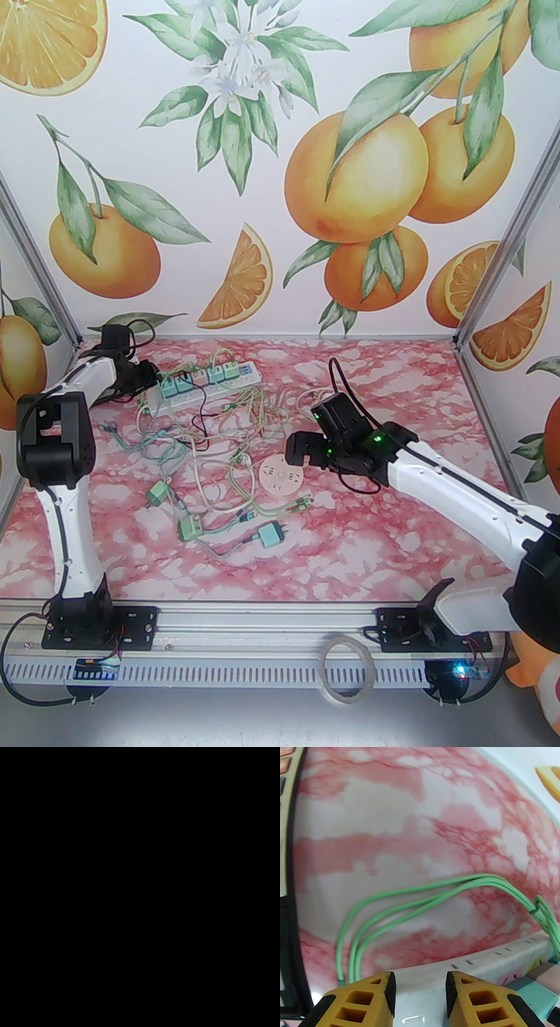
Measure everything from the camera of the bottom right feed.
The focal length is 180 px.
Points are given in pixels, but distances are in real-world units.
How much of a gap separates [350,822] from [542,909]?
16.6 centimetres

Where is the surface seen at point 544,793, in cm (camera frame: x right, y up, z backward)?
(17.9, 13.5, -18.9)

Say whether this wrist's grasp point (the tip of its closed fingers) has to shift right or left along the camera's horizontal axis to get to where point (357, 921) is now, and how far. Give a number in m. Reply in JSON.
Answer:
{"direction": "left", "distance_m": 0.035}

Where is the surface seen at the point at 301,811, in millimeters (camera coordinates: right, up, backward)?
(-79, 50, -95)

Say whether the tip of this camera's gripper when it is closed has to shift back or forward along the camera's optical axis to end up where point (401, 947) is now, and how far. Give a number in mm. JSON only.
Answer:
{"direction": "forward", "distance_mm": 32}

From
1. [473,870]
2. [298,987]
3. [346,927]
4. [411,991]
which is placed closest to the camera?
[298,987]

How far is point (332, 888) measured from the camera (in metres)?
0.11

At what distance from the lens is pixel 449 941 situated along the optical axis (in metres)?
0.14

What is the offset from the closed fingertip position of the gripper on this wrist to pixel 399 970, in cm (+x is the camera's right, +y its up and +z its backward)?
(-0.9, -1.2, -2.7)

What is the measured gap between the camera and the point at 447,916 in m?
0.14

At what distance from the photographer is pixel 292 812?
3.15 inches

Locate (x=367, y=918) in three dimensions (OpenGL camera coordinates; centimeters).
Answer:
(-3.3, -2.0, -11.5)

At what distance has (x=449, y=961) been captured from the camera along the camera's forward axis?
13.1cm

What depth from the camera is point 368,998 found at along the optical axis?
0.228ft

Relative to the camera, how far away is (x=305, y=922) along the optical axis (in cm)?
10.0

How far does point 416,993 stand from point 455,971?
26 mm

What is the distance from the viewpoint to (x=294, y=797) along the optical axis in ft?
0.26

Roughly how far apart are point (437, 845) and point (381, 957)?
0.09 metres

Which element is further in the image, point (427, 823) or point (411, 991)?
point (427, 823)

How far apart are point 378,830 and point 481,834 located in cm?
8.4

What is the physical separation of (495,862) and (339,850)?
125 millimetres

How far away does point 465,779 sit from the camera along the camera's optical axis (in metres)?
0.14

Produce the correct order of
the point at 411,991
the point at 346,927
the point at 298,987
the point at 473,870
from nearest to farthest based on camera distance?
1. the point at 298,987
2. the point at 411,991
3. the point at 346,927
4. the point at 473,870

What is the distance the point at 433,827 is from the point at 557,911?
0.21m

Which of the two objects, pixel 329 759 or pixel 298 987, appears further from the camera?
pixel 329 759

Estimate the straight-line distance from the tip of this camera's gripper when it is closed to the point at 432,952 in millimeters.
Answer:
43
